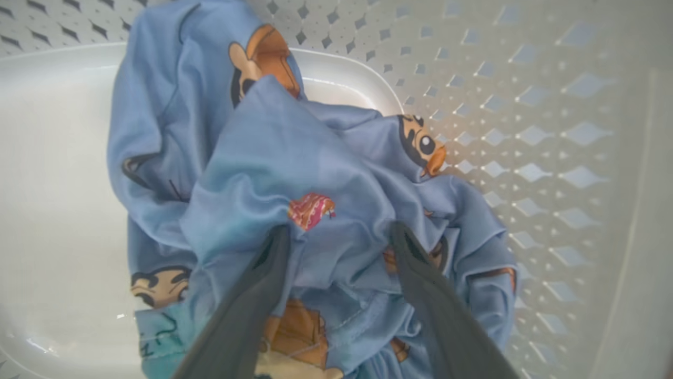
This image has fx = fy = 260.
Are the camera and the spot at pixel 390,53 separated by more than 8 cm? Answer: Yes
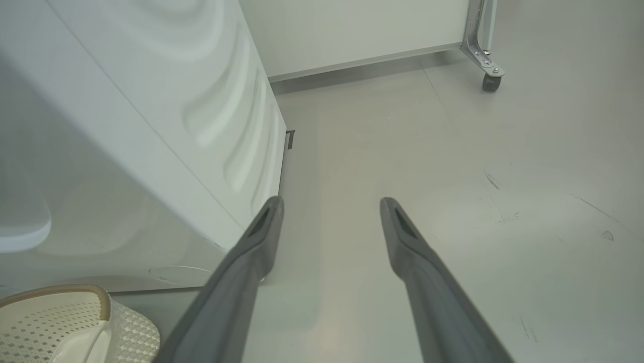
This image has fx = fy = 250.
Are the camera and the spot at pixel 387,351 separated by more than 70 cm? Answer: No
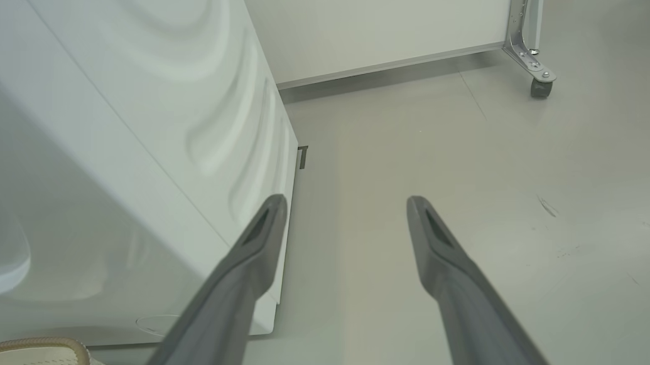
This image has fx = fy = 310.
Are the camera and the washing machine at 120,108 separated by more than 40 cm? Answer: No
